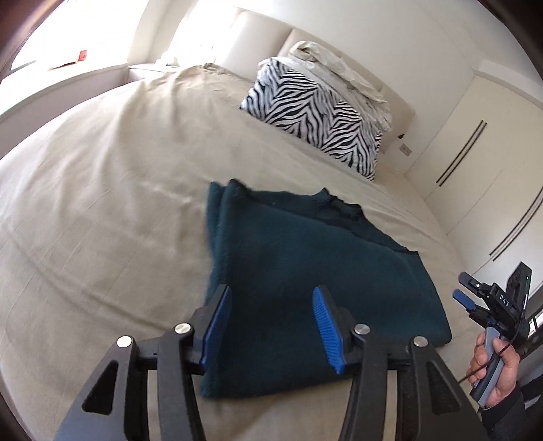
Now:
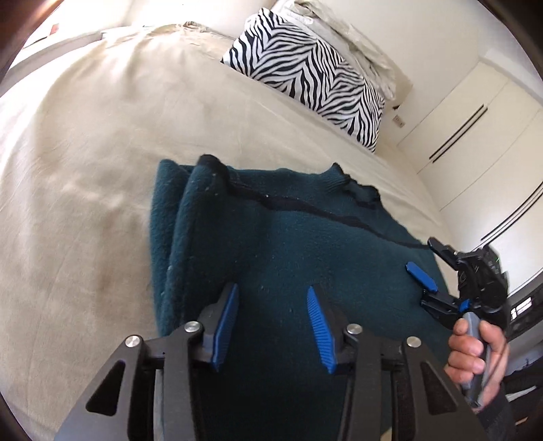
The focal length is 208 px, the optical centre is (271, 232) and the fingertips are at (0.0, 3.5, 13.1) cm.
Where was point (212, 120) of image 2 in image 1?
[239, 159]
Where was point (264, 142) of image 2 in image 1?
[273, 174]
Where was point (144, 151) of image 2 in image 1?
[198, 176]
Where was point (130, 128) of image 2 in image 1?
[186, 162]
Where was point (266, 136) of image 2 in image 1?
[275, 170]
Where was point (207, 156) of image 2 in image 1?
[234, 179]
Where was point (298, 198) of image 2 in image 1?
[294, 209]
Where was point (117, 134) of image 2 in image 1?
[180, 164]
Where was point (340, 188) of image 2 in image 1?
[327, 204]
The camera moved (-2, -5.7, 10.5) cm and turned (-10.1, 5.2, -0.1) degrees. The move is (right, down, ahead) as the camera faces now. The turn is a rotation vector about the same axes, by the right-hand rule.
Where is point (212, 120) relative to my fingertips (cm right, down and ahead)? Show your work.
Same point in image 1: (239, 159)
Lens distortion: too large to triangulate
Estimated depth ≈ 21.5 cm
Right of the camera ≈ -6.9 cm
Down from the camera ≈ -13.4 cm
From the fingertips = (right, down, depth) - fingertips = (-6.9, -13.4, 21.5) - (0.0, 3.5, 13.1) = (-6.9, -16.9, 8.4) cm
Is that point where the fingertips would close? no
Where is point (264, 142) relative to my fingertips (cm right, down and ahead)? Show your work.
Same point in image 1: (273, 174)
Lens distortion: small
With the camera's turn undone = (273, 174) rotated by (10.1, -5.2, 0.1) degrees = (254, 132)
Shift in x = 254 - 264 = -10 px
Pixels from centre = 254 - 271 = -17 px
Depth = (focal length × move right - pixels from centre × move ahead) / shift = (208 × (-2) - (-17) × 10.5) / (-10) = (-416 - (-178.5)) / (-10) = -237.5 / (-10) = 23.8 cm
Right of the camera ≈ -0.8 cm
Down from the camera ≈ -11.0 cm
From the fingertips = (right, down, depth) - fingertips = (-0.8, -11.0, 23.8) - (0.0, 3.5, 13.1) = (-0.8, -14.5, 10.7) cm
Is that point where the fingertips would close? no
